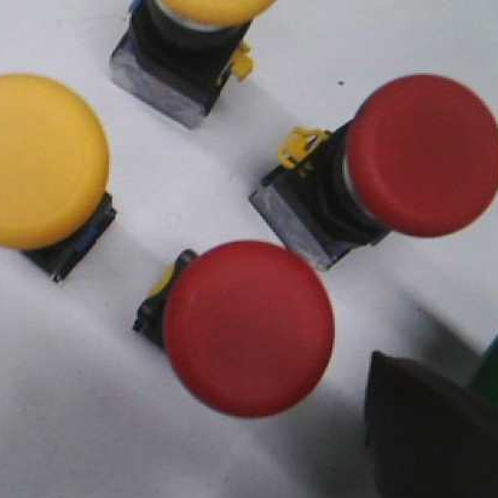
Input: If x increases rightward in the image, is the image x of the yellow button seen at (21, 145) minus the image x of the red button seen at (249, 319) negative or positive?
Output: negative
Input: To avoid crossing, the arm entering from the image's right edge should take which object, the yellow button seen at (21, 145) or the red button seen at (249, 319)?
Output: the red button
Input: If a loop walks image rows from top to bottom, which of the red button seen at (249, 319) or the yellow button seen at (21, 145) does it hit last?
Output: the red button
